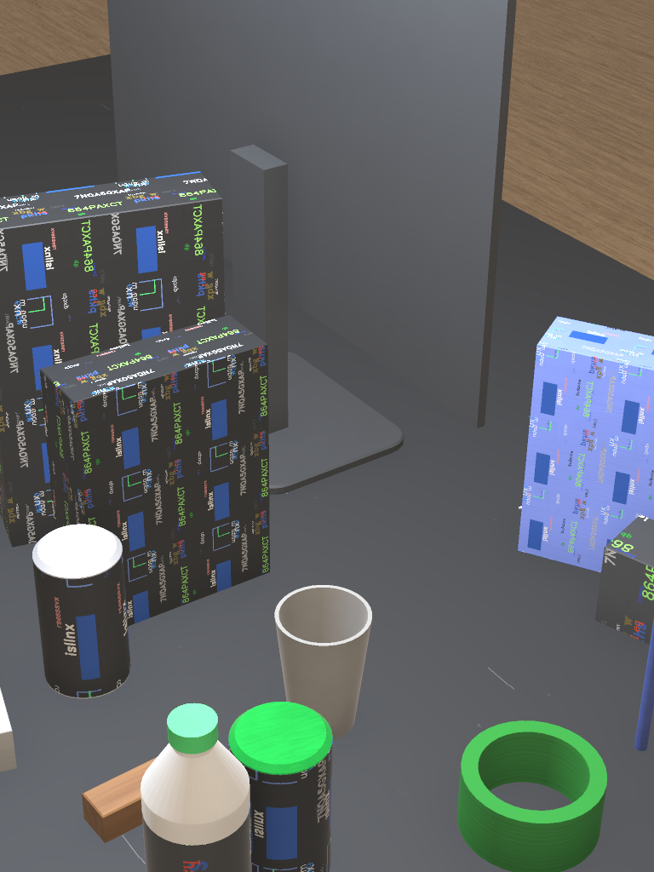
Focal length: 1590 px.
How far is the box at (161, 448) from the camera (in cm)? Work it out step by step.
Physical size ≈ 22.8 cm
Edges: (151, 337), (177, 606)
Size in the image = √((177 - 151)² + (606 - 337)²) = 270 px
Depth = focal length · physical size / size in the image = 1590 · 22.8 / 270 = 134.3 cm
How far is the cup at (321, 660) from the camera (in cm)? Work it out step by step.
Physical size ≈ 6.1 cm
Edges: (280, 653), (363, 667)
Size in the image = √((363 - 280)² + (667 - 653)²) = 84 px
Depth = focal length · physical size / size in the image = 1590 · 6.1 / 84 = 115.5 cm
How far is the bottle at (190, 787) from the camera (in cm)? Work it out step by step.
Physical size ≈ 6.5 cm
Edges: (140, 787), (249, 787)
Size in the image = 249 - 140 = 109 px
Depth = focal length · physical size / size in the image = 1590 · 6.5 / 109 = 94.8 cm
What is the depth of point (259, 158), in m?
1.396
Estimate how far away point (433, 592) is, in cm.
132.8
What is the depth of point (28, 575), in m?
1.341
